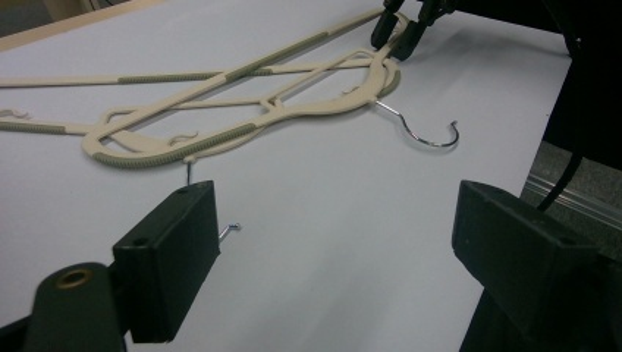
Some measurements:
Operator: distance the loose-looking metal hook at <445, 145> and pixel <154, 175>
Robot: 9.2 inches
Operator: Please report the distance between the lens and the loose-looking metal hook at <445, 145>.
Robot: 10.7 inches
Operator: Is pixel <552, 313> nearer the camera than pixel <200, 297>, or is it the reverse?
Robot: pixel <552, 313>
